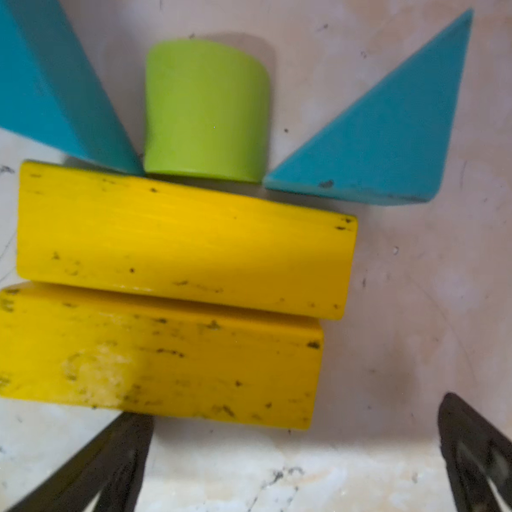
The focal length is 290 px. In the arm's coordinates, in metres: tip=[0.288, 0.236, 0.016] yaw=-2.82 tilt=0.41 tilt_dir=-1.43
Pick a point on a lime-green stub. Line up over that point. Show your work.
Lime-green stub: at (206, 110)
Spot straight below the gripper: (290, 419)
Error right in the image ≈ -0.023 m
Error up in the image ≈ 0.086 m
Image right, in the arm's axes = (cos(yaw), sin(yaw)) = (cos(-2.82), sin(-2.82)) = (-0.949, -0.316)
Image up, in the arm's axes = (-sin(yaw), cos(yaw)) = (0.316, -0.949)
Move = error right × image right + error up × image up = -0.023 × (-0.949, -0.316) + 0.086 × (0.316, -0.949) = (0.049, -0.074) m
Target = tip + move = (0.288, 0.236) + (0.049, -0.074) = (0.337, 0.162) m
Distance to move = √(0.049² + (-0.074)²) = 0.089 m
Lined up before the move (within 0.02 m)? 0.089 ≥ 0.02, so no
